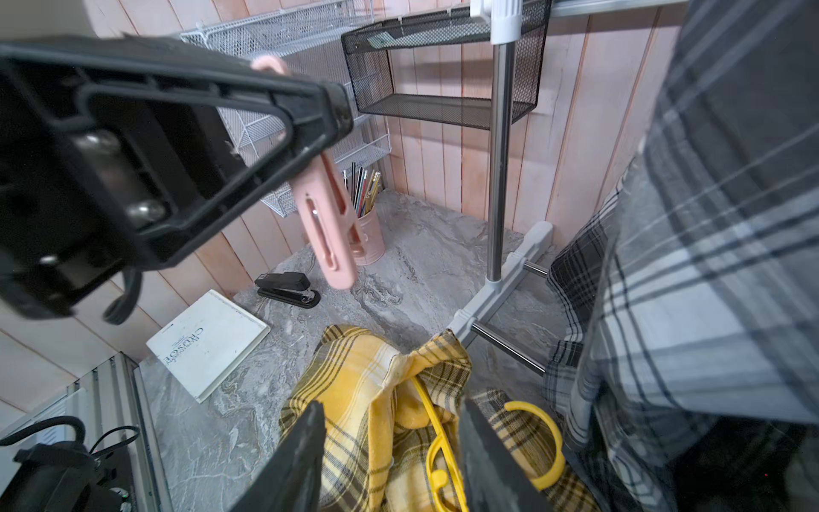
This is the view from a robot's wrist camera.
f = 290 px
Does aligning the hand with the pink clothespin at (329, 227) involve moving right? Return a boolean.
false

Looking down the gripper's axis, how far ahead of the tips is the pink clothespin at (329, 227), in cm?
4

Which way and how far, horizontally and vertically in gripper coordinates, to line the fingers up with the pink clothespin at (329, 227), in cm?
left 2, up 5

